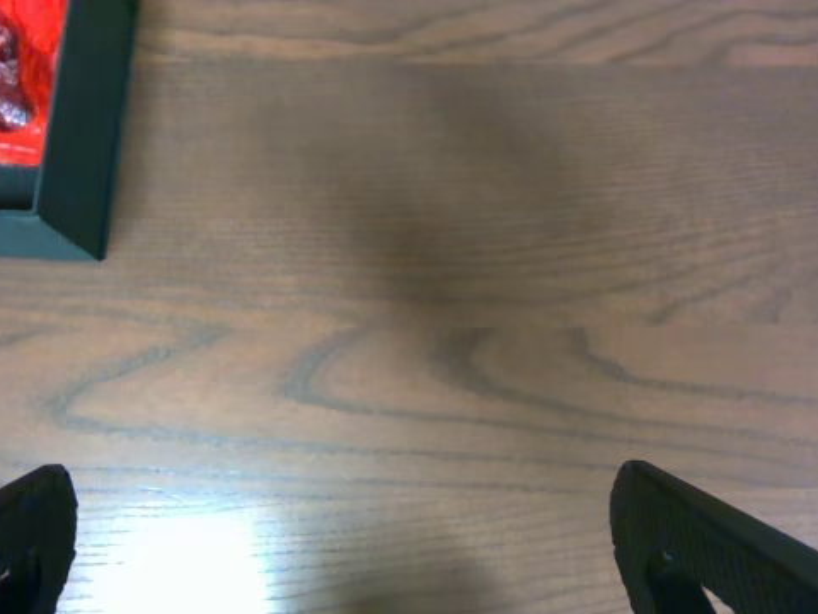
### how far do I still have to push forward to be even with the box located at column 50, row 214
Answer in cm. Digits only.
18.8

### Operator question: how far should I jog the arm left/right and up/down to center on the box in cm?
left by 13.9, then up by 0.0

